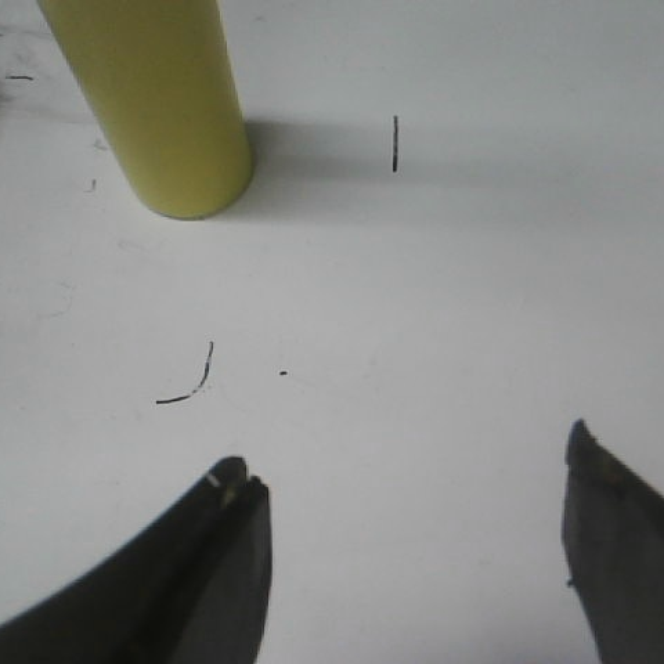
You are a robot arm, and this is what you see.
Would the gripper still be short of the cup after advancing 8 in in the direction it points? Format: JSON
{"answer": false}

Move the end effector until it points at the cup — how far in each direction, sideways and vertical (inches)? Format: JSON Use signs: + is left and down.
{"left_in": 3.8, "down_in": -2.8}

